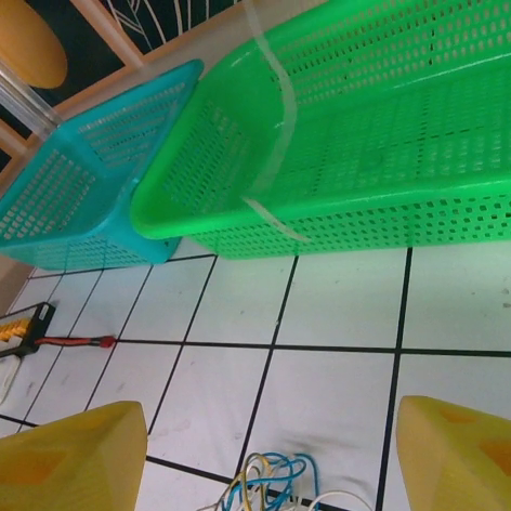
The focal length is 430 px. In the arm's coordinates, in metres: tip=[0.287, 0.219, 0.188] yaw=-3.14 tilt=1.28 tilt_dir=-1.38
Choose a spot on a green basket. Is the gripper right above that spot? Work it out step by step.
Green basket: pixel (450, 121)
Spot straight below the gripper: below the picture
Offset right in the picture ≈ 0.089 m
Offset up in the picture ≈ 0.298 m
Picture right, in the arm's axes = (cos(yaw), sin(yaw)) = (cos(-3.14), sin(-3.14)) = (-1.000, -0.002)
Picture up, in the arm's axes = (-sin(yaw), cos(yaw)) = (0.002, -1.000)
Move = offset right · picture right + offset up · picture up = 0.089 · (-1.000, -0.002) + 0.298 · (0.002, -1.000) = (-0.088, -0.298) m
Goal = tip + move = (0.287, 0.219) + (-0.088, -0.298) = (0.199, -0.079) m
Distance to move = √((-0.088)² + (-0.298)²) = 0.311 m
Lined up (within 0.02 m)? 0.311 ≥ 0.02, so no
